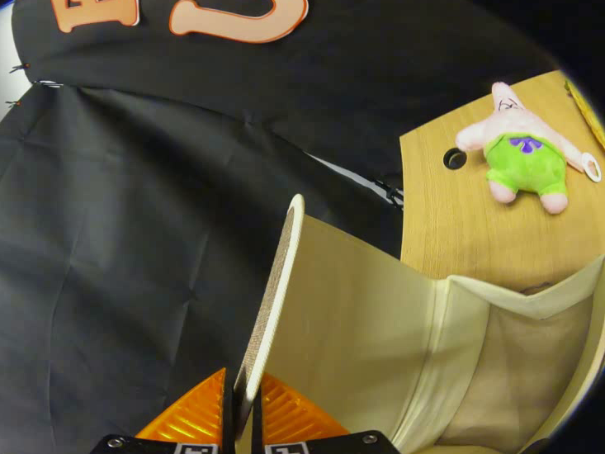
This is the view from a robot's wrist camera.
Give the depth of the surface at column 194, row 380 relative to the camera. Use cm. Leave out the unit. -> 61.2
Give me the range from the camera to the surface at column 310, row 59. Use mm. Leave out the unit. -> 602
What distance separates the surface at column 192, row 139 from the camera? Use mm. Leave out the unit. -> 804
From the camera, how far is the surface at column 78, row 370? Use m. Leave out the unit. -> 0.464
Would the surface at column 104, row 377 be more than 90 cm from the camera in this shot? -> no
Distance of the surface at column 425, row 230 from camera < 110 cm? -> yes
